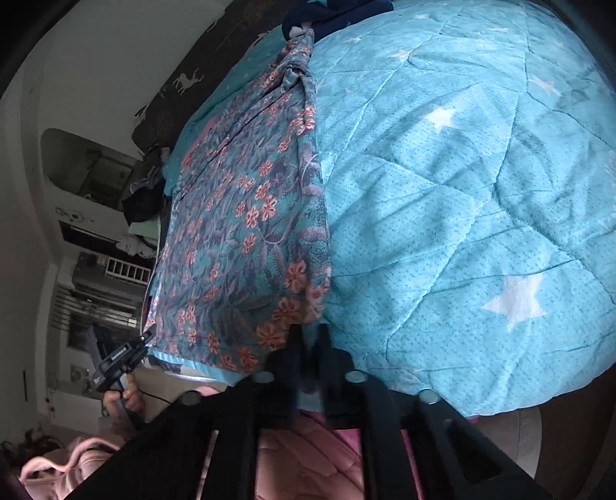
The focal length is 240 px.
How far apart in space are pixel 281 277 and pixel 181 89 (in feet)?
5.152

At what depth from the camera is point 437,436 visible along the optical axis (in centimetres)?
4.8

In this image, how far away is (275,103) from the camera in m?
0.235

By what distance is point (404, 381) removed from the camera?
8.5 cm

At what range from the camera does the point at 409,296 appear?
9.1 cm

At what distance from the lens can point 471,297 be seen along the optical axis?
75 millimetres

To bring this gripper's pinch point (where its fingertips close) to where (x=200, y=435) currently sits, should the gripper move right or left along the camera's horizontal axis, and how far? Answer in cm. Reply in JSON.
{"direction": "left", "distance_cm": 3.5}

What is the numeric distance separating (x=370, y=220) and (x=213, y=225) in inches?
7.52

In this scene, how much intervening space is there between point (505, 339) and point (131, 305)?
17.280 feet

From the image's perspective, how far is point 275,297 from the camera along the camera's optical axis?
0.452 ft

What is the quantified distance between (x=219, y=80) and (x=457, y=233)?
52.06 inches

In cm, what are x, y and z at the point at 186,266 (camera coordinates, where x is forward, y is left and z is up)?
(27.6, 15.7, 0.6)

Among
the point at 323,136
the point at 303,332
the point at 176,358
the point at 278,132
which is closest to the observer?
the point at 303,332

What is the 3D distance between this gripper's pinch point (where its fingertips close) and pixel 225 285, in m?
0.090

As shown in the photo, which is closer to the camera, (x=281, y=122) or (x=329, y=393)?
(x=329, y=393)

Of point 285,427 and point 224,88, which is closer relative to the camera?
point 285,427

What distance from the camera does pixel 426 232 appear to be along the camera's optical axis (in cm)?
9.1

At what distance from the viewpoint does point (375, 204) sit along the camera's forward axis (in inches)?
4.34

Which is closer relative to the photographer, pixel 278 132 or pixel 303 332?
pixel 303 332

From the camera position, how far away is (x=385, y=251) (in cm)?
10.1

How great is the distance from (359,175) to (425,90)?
78 mm

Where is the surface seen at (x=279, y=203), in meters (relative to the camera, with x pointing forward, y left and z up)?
(0.159, 0.021, 0.047)

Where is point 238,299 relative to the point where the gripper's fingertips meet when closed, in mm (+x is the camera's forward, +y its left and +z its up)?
(35, 52, 17)

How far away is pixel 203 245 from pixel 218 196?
62 mm

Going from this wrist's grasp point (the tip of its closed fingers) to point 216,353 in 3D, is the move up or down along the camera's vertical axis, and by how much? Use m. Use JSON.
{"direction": "down", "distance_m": 0.029}

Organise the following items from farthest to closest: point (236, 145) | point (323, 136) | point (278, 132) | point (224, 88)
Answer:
1. point (224, 88)
2. point (236, 145)
3. point (278, 132)
4. point (323, 136)

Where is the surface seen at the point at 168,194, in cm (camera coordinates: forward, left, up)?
(116.2, 82.6, 44.7)
